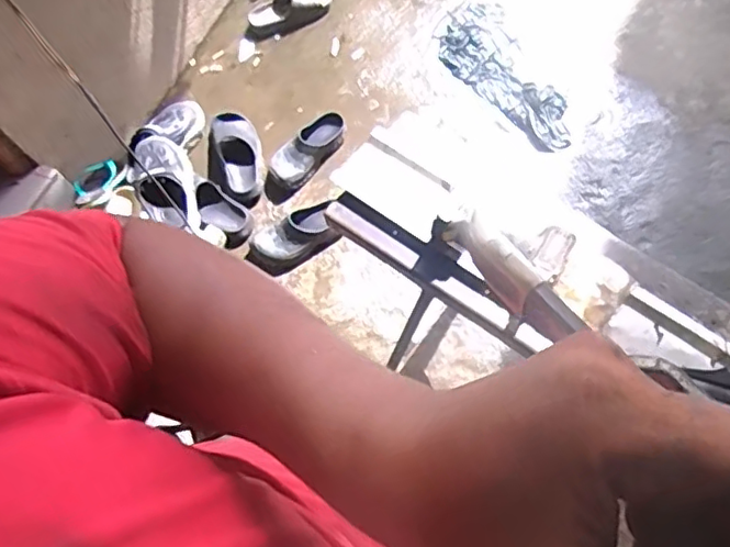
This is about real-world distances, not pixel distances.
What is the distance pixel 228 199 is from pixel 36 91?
485 millimetres

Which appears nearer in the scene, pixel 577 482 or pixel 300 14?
pixel 577 482

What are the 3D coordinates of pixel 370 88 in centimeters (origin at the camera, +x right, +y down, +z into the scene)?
(2.0, -53.9, 187.3)

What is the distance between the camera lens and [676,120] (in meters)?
1.75

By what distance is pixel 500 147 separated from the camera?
171.0cm

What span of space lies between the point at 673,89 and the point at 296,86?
110.3cm

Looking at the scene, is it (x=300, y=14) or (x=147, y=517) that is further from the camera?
(x=300, y=14)

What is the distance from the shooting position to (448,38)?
195.7 centimetres

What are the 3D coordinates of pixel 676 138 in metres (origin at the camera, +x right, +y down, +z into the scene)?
(0.884, -0.382, 1.737)

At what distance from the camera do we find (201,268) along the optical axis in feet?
1.05

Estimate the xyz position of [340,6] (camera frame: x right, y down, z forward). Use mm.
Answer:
(-70, -831, 2006)

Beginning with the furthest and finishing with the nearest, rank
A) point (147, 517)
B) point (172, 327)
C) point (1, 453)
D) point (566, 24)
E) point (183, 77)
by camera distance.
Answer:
1. point (566, 24)
2. point (183, 77)
3. point (172, 327)
4. point (147, 517)
5. point (1, 453)

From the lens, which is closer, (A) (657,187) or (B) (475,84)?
(A) (657,187)

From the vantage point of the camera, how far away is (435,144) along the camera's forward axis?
123.4 centimetres

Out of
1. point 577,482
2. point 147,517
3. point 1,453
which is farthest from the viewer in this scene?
point 147,517

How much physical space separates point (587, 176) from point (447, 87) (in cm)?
49.5

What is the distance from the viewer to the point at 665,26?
1920mm

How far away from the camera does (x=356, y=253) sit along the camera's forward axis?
165.6cm

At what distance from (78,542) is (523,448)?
12.9 centimetres

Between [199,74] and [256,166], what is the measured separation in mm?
360

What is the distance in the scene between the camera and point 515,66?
189.9 cm

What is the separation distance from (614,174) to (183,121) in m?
1.16

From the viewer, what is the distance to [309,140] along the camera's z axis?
67.30 inches
